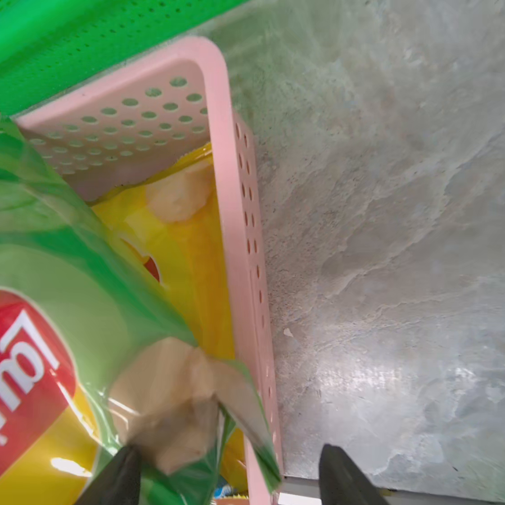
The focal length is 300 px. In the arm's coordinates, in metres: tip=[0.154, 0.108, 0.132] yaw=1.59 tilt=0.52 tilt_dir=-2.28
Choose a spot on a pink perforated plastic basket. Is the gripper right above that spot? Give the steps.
Pink perforated plastic basket: at (114, 132)
Spot straight below the gripper: (302, 344)
Gap right in the picture: about -0.103 m
Gap up in the picture: about 0.123 m
Picture right, in the arm's axes = (cos(yaw), sin(yaw)) = (cos(1.59), sin(1.59)) = (-0.019, 1.000)
Picture up, in the arm's axes = (-sin(yaw), cos(yaw)) = (-1.000, -0.019)
Move = gap right * picture right + gap up * picture up = -0.103 * (-0.019, 1.000) + 0.123 * (-1.000, -0.019) = (-0.121, -0.105) m
New position = tip + move = (0.154, 0.108) + (-0.121, -0.105) = (0.033, 0.003) m
Distance to move = sqrt((-0.121)^2 + (-0.105)^2) = 0.160 m
Lined up (within 0.02 m)? 0.160 >= 0.02, so no
